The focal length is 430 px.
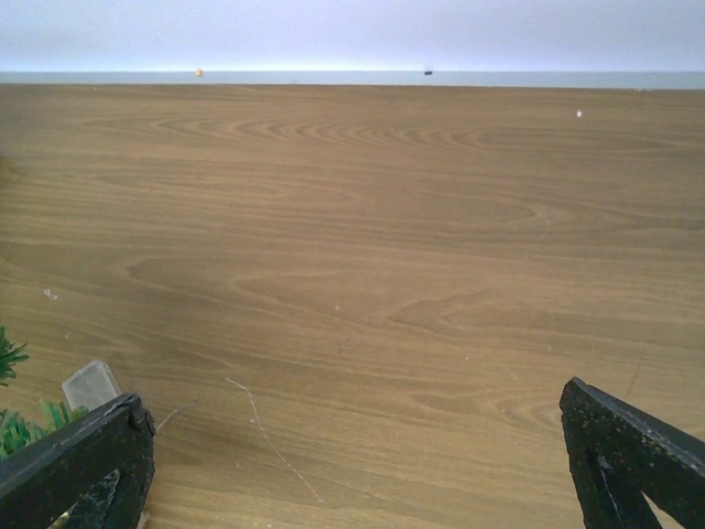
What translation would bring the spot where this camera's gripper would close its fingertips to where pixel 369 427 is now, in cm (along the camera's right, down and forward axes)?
(1.0, 8.2, 21.2)

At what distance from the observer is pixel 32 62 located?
1.816 feet

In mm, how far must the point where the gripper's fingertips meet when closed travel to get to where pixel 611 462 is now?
50

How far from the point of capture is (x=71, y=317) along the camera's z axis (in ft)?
1.264

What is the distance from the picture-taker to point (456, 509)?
10.98 inches

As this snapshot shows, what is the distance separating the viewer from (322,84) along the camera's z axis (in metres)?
0.453

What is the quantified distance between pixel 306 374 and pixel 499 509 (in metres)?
0.160

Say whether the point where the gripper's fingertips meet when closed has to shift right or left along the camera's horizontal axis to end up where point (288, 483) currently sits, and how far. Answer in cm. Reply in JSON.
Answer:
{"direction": "left", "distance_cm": 4.7}

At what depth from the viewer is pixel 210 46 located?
1.577 ft

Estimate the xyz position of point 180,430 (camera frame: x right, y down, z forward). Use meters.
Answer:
(-0.134, 0.126, 0.329)

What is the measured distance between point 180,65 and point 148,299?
0.991 feet

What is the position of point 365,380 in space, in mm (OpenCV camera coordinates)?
(8, 85, 322)

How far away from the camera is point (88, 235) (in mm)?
420

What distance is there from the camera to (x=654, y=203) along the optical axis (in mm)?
340

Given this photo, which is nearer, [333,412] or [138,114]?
[333,412]

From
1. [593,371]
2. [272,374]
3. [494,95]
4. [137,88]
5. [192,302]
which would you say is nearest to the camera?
[593,371]

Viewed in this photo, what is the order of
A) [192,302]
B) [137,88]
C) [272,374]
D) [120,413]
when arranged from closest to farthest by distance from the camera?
[120,413]
[272,374]
[192,302]
[137,88]

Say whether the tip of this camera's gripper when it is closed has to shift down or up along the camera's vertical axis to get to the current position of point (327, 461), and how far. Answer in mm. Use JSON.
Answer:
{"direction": "down", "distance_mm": 105}

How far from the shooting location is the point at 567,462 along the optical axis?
0.917 ft

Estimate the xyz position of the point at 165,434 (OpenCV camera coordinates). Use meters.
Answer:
(-0.145, 0.130, 0.329)

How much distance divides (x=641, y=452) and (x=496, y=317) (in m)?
0.263

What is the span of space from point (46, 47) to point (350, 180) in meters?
0.441

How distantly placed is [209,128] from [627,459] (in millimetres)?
464

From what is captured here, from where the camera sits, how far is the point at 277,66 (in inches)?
19.32

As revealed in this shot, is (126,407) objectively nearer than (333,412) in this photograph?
Yes

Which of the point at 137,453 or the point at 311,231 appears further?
the point at 311,231

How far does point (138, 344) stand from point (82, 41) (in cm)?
38.9
